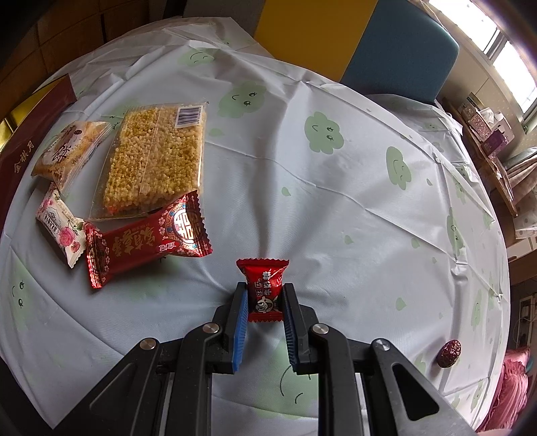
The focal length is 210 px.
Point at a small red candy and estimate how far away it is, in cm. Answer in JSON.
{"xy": [265, 290], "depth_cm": 10.8}
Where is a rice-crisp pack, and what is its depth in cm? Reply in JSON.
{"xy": [154, 161], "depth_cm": 11.2}
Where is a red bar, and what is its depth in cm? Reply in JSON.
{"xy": [148, 240], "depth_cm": 9.5}
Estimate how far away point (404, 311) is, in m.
0.130
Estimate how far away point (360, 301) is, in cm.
12.7
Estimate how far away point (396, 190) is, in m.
0.176
